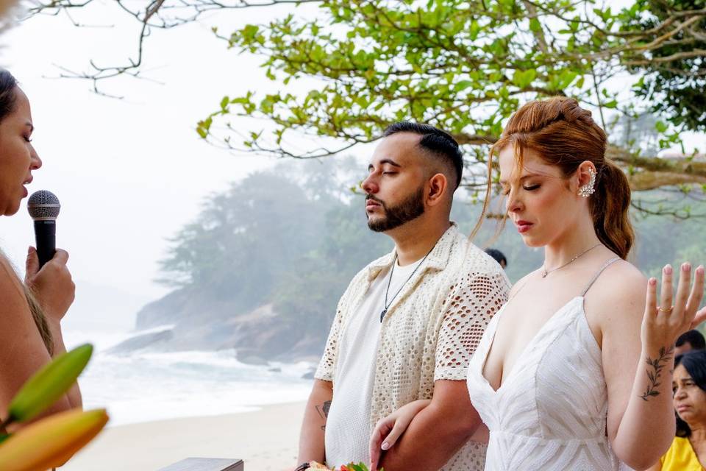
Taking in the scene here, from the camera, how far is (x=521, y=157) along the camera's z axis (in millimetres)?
1599

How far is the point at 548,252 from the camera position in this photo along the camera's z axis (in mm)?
1692

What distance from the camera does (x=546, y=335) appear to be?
150cm

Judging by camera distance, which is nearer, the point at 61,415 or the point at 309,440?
the point at 61,415

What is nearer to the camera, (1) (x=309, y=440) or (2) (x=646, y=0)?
(1) (x=309, y=440)

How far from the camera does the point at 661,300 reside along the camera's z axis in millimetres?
1202

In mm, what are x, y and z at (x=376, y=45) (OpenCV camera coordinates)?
(132, -1054, 4273)

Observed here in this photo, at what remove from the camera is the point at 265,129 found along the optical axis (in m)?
3.94

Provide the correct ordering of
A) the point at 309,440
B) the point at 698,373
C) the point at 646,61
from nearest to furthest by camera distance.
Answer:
the point at 309,440 < the point at 698,373 < the point at 646,61

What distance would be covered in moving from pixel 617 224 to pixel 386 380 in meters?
0.69

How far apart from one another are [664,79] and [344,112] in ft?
6.42

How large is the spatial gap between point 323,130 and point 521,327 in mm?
2623

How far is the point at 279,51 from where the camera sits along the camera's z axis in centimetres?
433

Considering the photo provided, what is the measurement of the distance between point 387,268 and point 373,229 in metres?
0.22

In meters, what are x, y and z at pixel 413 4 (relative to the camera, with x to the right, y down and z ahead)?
(0.35, -1.34, 4.48)

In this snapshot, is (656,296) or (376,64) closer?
(656,296)

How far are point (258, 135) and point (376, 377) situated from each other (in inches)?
84.2

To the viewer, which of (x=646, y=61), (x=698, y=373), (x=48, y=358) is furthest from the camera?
(x=646, y=61)

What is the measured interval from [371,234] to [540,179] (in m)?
24.5

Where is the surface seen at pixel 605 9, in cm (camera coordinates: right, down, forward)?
(134, -120, 408)

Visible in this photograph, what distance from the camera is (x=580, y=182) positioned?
62.6 inches

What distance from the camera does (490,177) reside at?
1670mm

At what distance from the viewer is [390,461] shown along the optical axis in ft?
6.14
